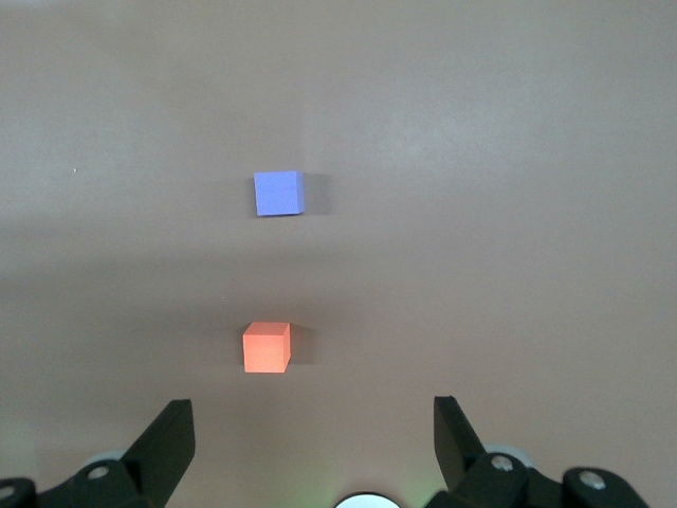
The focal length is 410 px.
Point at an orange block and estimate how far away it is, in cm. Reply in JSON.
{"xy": [267, 343], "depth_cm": 61.8}
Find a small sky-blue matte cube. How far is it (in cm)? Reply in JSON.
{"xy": [278, 187], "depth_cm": 57.4}
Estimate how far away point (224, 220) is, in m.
0.649
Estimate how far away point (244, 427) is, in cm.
71.0
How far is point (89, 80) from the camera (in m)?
0.624
